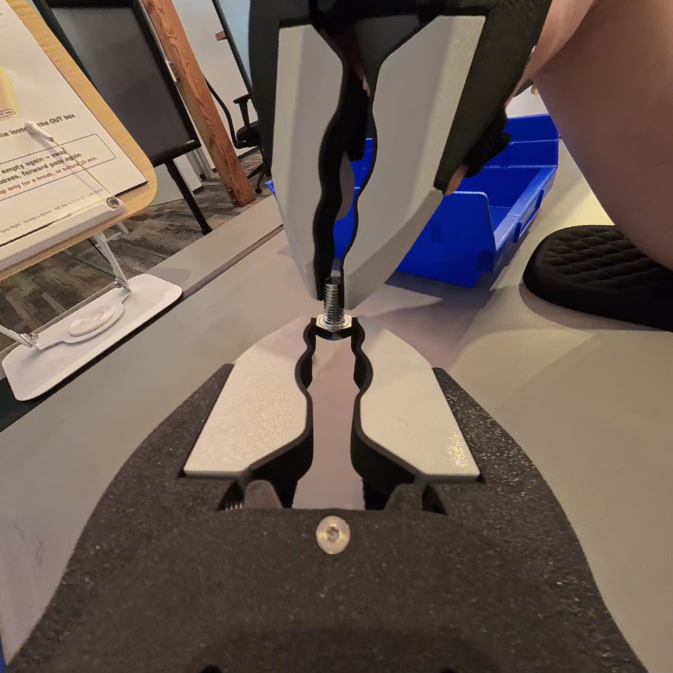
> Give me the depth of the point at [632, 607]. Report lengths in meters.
Roughly 0.128 meters.
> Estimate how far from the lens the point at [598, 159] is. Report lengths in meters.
0.183 meters.
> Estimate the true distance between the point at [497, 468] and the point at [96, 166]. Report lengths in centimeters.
I get 45.6 centimeters.
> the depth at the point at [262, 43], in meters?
Maybe 0.099 meters.
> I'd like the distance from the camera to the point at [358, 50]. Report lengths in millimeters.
Its depth is about 106 millimeters.
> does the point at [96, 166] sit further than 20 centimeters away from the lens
yes
